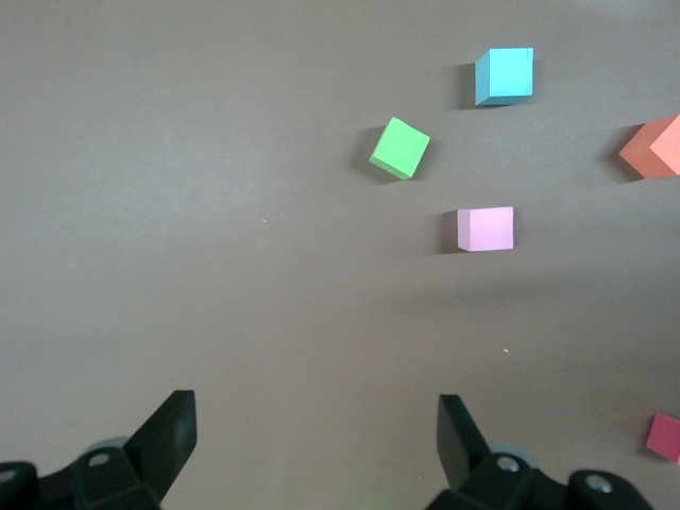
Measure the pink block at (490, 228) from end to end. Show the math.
Physical size ≈ 7.6 cm
Opposite edges: (457, 230), (512, 228)
Size in the image = √((512 − 457)² + (230 − 228)²) = 55 px
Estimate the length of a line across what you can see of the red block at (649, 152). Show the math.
Physical size ≈ 8.0 cm
Opposite edges: (649, 122), (649, 177)
Size in the image = 177 − 122 = 55 px
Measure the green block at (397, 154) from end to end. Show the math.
Physical size ≈ 6.5 cm
Opposite edges: (389, 171), (410, 128)
Size in the image = √((410 − 389)² + (171 − 128)²) = 48 px
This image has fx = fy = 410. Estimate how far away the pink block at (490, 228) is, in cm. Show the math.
Distance = focal length × physical size ÷ size in the image = 410 × 7.6 ÷ 55 = 56.7 cm
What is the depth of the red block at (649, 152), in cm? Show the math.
Distance = focal length × physical size ÷ size in the image = 410 × 8.0 ÷ 55 = 59.6 cm
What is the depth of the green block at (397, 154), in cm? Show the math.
Distance = focal length × physical size ÷ size in the image = 410 × 6.5 ÷ 48 = 55.5 cm
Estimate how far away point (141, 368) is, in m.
0.656
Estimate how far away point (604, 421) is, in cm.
68.5
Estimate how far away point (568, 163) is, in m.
0.628
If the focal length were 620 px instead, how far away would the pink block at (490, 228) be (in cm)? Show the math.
Distance = focal length × physical size ÷ size in the image = 620 × 7.6 ÷ 55 = 85.7 cm
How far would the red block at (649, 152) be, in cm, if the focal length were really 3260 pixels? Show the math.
Distance = focal length × physical size ÷ size in the image = 3260 × 8.0 ÷ 55 = 474.2 cm
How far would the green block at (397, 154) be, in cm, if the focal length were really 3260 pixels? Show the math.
Distance = focal length × physical size ÷ size in the image = 3260 × 6.5 ÷ 48 = 441.5 cm
